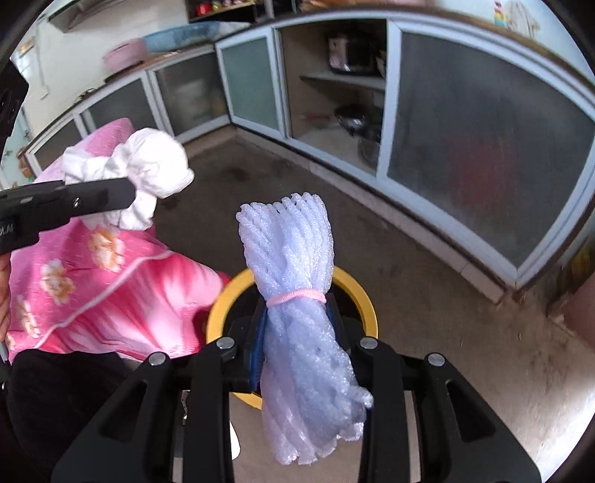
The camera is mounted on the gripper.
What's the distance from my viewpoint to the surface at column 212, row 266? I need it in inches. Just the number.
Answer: 30.2
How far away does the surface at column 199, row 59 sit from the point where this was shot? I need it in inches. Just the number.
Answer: 38.4
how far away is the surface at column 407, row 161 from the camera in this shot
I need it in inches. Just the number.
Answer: 24.2
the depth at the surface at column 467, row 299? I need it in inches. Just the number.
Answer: 23.0
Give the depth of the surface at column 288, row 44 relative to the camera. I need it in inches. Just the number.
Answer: 27.0
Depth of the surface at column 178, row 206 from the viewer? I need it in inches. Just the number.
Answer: 39.8
